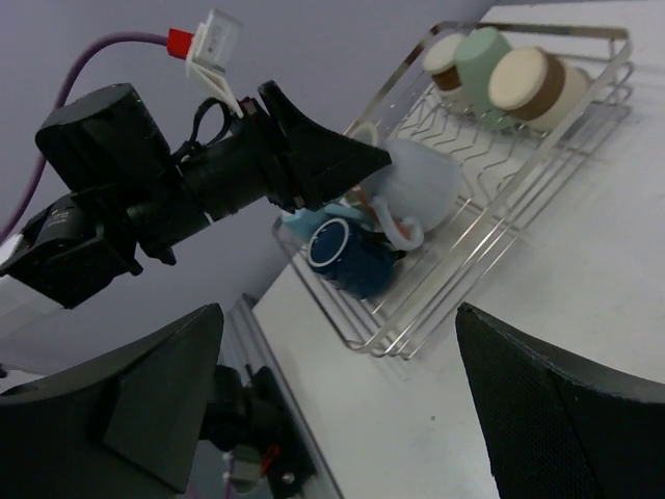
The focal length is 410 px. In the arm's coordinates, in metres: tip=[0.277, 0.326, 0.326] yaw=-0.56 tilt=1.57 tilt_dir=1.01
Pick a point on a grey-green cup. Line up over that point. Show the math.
Grey-green cup: at (481, 51)
Where the gripper would land: (603, 461)
Offset right in the image: about 0.063 m, after correcting for the viewing angle (in raw pixels, the point is left of the landing spot)
Offset up in the image: about 0.393 m
Image right, in the arm's axes = (cos(yaw), sin(yaw)) = (cos(-0.56), sin(-0.56)) = (0.847, -0.531)
Image up, in the arm's axes = (-sin(yaw), cos(yaw)) = (0.531, 0.847)
Move = offset right * image right + offset up * image up = 0.063 * (0.847, -0.531) + 0.393 * (0.531, 0.847) = (0.262, 0.299) m
New position = tip + move = (0.277, 0.326) + (0.262, 0.299) = (0.539, 0.625) m
Length of the move = sqrt(0.262^2 + 0.299^2) = 0.398 m
Lined up already (within 0.02 m)? 0.398 >= 0.02, so no
